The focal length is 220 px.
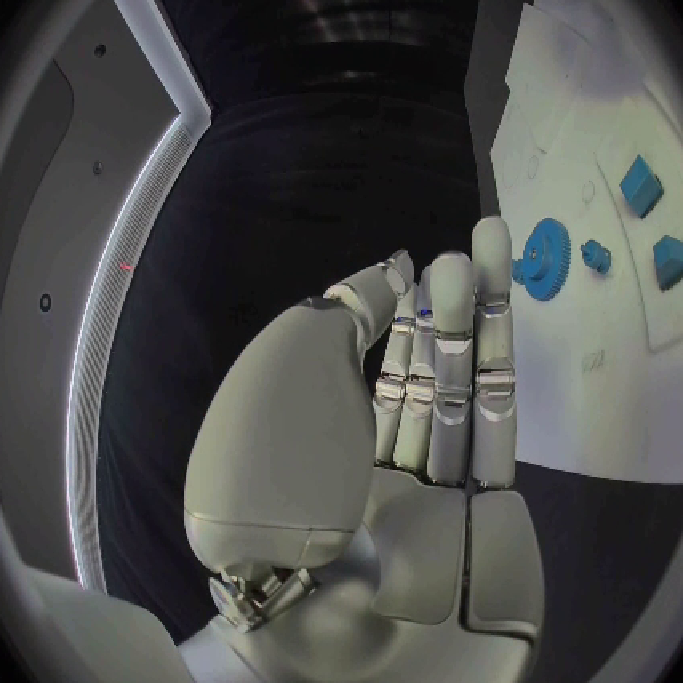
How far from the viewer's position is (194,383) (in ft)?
2.416

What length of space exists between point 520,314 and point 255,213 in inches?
37.67

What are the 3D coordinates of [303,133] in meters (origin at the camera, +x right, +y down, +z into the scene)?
(-0.201, -0.838, 0.900)

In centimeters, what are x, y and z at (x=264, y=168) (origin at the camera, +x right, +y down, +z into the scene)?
(-37.6, -66.6, 89.3)

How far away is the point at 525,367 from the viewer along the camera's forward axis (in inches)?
6.67

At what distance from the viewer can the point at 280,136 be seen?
3.053 ft

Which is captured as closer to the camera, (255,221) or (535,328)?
(535,328)

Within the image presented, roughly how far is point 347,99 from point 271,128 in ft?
1.454

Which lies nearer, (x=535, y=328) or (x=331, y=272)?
(x=535, y=328)

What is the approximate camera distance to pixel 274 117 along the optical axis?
991 mm

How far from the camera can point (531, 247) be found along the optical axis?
0.469ft

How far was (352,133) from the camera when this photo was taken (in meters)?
0.838

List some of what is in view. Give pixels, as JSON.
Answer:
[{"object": "blue gear", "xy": [543, 258]}]

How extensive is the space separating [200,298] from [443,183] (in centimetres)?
105.5

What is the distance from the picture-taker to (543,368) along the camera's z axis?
141 millimetres

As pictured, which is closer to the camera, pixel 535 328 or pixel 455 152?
pixel 535 328

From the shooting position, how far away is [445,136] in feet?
2.467

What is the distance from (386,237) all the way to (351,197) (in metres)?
0.202
